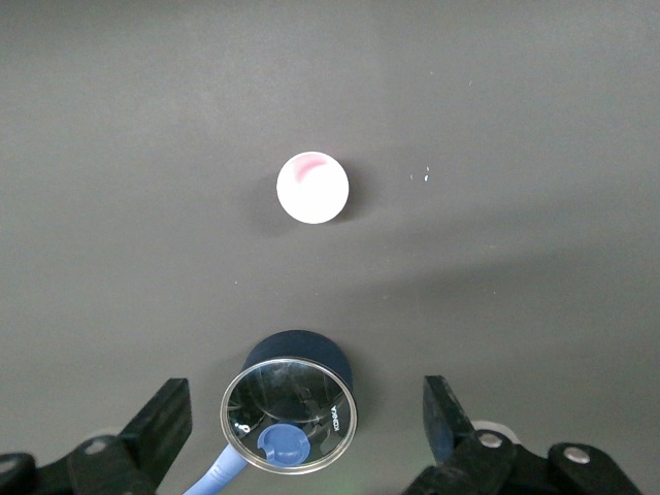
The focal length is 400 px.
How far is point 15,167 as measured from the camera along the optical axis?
0.508 metres

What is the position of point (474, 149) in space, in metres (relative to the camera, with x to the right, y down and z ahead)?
(0.174, -0.126, 0.488)

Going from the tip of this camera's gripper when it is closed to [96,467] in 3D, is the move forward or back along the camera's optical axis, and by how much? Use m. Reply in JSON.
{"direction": "back", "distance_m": 0.068}

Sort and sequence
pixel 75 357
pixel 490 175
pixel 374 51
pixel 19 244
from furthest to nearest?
1. pixel 75 357
2. pixel 19 244
3. pixel 490 175
4. pixel 374 51

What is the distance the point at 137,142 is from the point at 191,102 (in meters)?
0.086

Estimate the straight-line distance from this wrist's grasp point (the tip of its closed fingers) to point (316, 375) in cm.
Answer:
37.2

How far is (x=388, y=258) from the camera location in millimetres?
530

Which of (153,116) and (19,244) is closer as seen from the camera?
(153,116)

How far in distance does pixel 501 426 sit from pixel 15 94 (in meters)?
0.794

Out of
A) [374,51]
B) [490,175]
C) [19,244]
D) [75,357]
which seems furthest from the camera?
[75,357]

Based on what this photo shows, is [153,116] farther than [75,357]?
No

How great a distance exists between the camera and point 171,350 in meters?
0.575

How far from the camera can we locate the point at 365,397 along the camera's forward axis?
58.9 centimetres

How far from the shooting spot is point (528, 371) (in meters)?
0.572

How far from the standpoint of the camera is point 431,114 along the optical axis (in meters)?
0.479

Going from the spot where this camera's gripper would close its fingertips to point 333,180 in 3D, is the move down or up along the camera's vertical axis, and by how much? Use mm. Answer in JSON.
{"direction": "up", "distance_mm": 145}

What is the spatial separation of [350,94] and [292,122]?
77 mm

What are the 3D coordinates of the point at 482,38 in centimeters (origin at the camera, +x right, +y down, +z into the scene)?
(17.1, -24.4, 45.4)

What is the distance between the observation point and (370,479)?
2.067 feet

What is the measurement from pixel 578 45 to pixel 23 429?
93.5cm

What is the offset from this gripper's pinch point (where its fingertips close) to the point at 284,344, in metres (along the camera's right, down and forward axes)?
(-0.054, 0.059, 0.358)

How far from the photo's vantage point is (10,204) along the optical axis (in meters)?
0.521

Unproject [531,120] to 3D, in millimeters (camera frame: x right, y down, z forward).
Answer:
(239, -159, 478)

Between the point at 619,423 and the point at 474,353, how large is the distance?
0.254 meters

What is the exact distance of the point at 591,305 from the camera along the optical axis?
54.2 centimetres

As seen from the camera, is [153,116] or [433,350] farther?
[433,350]

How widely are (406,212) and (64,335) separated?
51.6cm
